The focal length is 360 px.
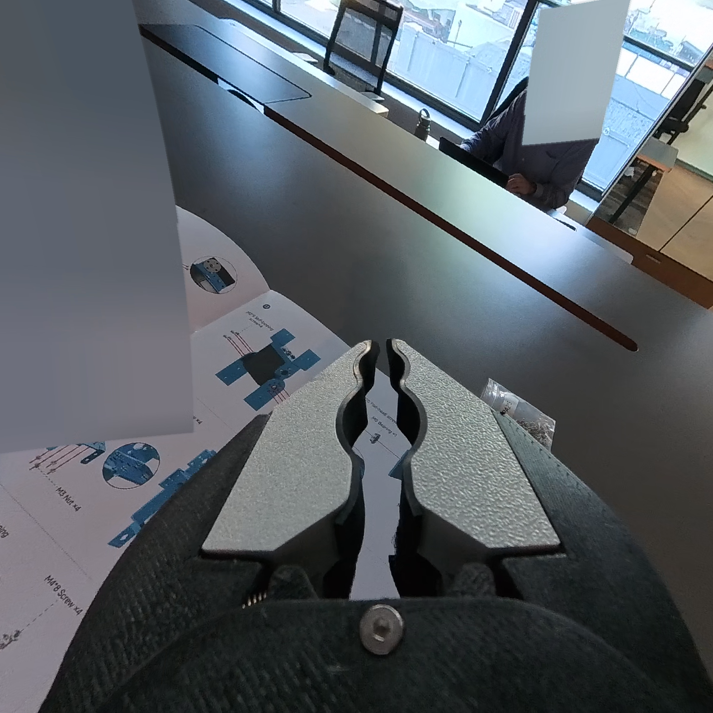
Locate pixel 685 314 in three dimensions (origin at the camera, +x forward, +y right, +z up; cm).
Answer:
(40.0, 39.0, 4.9)

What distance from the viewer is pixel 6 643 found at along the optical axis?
0.478ft

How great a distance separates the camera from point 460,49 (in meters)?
3.020

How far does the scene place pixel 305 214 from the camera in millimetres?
368

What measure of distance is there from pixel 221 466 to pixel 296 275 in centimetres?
24.6

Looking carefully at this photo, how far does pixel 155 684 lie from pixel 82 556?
0.161 metres

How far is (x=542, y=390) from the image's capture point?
281 mm

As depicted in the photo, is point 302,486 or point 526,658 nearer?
point 526,658

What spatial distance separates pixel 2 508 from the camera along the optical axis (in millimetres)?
173

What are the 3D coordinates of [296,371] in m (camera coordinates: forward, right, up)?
(0.250, -0.038, -0.011)

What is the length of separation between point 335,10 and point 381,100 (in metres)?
1.964

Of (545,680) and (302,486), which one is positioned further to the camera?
(302,486)

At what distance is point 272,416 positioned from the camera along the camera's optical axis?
9.8 centimetres

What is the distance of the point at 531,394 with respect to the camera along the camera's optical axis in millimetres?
276

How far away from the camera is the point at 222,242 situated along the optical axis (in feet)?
0.953

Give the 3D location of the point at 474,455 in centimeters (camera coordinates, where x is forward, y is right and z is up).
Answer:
(8.0, 2.7, -2.3)

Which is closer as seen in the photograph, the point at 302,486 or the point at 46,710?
the point at 46,710

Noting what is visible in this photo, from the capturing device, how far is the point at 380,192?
1.401 ft

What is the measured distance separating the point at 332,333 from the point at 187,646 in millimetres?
234

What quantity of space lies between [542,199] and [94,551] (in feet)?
6.928

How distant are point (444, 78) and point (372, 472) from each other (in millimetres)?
3931
